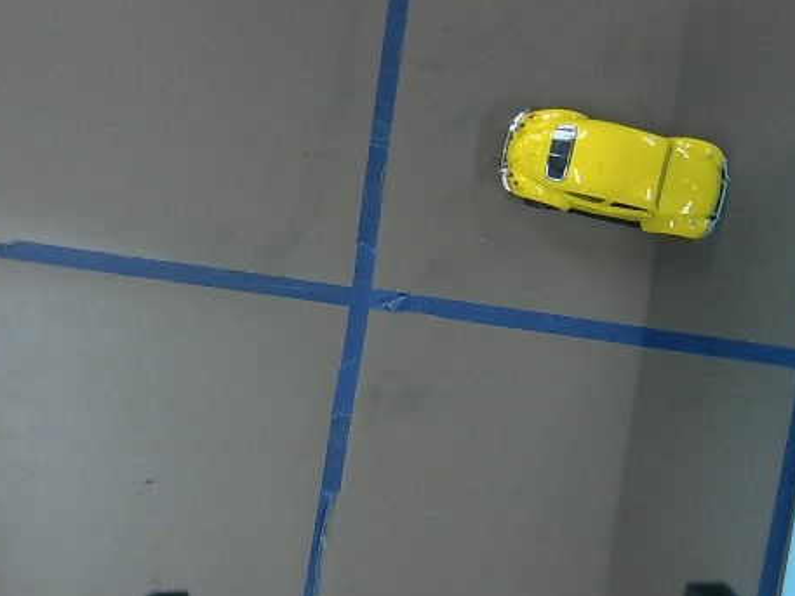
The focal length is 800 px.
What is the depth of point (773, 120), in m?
0.414
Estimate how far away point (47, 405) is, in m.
0.415
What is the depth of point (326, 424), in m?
0.419
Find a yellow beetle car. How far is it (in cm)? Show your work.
Pixel: (571, 162)
Edges: (503, 146), (723, 197)
Apparent size = √((723 − 503)² + (197 − 146)²) = 226 px
True size ≈ 11.1 cm
Distance = focal length × true size / apparent size = 800 × 11.1 / 226 = 39.3 cm
